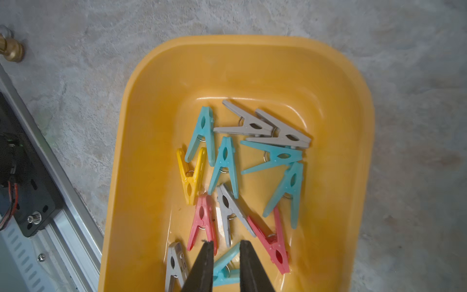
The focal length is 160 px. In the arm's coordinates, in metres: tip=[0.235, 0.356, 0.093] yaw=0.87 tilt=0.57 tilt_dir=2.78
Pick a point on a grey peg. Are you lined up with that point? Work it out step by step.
Grey peg: at (177, 269)
Where the gripper would land: (240, 216)
Gap right in the image ≈ -0.065 m
Gap up in the image ≈ -0.053 m
Image right, in the arm's axes = (cos(yaw), sin(yaw)) = (cos(0.87), sin(0.87)) = (0.645, 0.764)
Image up, in the arm's axes = (-sin(yaw), cos(yaw)) = (-0.764, 0.645)
Move = gap right × image right + gap up × image up = -0.065 × (0.645, 0.764) + (-0.053) × (-0.764, 0.645) = (-0.001, -0.084) m
Target = tip + move = (0.235, 0.356) + (-0.001, -0.084) = (0.234, 0.272) m
Length of the move = √((-0.001)² + (-0.084)²) = 0.084 m
Lined up (within 0.02 m)? 0.084 ≥ 0.02, so no
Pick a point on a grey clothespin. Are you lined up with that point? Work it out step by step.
Grey clothespin: at (229, 207)
Where the gripper would land: (240, 216)
Gap right in the image ≈ -0.010 m
Gap up in the image ≈ 0.007 m
Image right, in the arm's axes = (cos(yaw), sin(yaw)) = (cos(0.87), sin(0.87)) = (0.645, 0.764)
Image up, in the arm's axes = (-sin(yaw), cos(yaw)) = (-0.764, 0.645)
Move = gap right × image right + gap up × image up = -0.010 × (0.645, 0.764) + 0.007 × (-0.764, 0.645) = (-0.012, -0.003) m
Target = tip + move = (0.235, 0.356) + (-0.012, -0.003) = (0.223, 0.353) m
Length of the move = √((-0.012)² + (-0.003)²) = 0.012 m
Lined up (within 0.02 m)? 0.012 < 0.02, so yes
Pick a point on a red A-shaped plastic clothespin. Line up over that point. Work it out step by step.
Red A-shaped plastic clothespin: at (273, 241)
Where the gripper would land: (240, 216)
Gap right in the image ≈ 0.029 m
Gap up in the image ≈ -0.021 m
Image right, in the arm's axes = (cos(yaw), sin(yaw)) = (cos(0.87), sin(0.87)) = (0.645, 0.764)
Image up, in the arm's axes = (-sin(yaw), cos(yaw)) = (-0.764, 0.645)
Move = gap right × image right + gap up × image up = 0.029 × (0.645, 0.764) + (-0.021) × (-0.764, 0.645) = (0.035, 0.009) m
Target = tip + move = (0.235, 0.356) + (0.035, 0.009) = (0.270, 0.365) m
Length of the move = √(0.035² + 0.009²) = 0.036 m
Lined up before moving (within 0.02 m)? 0.036 ≥ 0.02, so no
